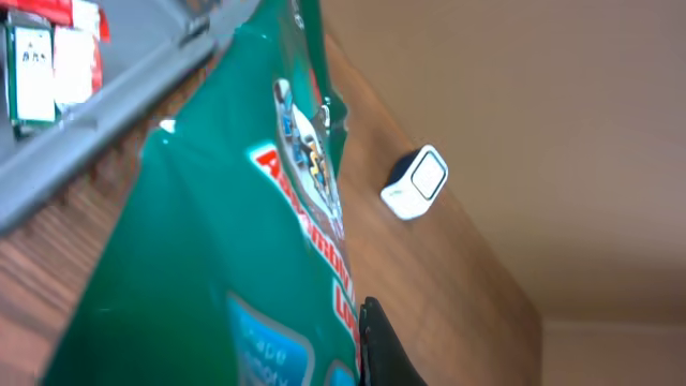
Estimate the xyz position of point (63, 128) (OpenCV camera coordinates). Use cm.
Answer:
(-25.1, -5.9, 30.7)

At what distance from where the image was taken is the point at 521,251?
910 mm

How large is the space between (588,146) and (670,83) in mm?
147

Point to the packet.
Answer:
[214, 247]

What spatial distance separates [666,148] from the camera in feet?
1.92

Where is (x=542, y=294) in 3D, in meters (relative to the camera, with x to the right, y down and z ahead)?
(0.576, 0.293, 1.007)

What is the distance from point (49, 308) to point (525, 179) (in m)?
0.80

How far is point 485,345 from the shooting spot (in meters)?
0.82

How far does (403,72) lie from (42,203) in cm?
59.0

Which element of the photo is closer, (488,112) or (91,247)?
(91,247)

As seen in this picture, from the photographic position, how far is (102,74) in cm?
34.6

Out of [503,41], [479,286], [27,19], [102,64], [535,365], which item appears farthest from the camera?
[535,365]

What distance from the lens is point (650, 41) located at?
0.49 m

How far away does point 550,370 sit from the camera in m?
1.01

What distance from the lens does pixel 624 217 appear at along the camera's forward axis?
0.71m

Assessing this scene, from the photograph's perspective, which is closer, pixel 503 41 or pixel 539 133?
pixel 503 41

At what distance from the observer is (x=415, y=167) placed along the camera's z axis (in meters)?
0.65

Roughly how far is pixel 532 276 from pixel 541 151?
0.45 meters
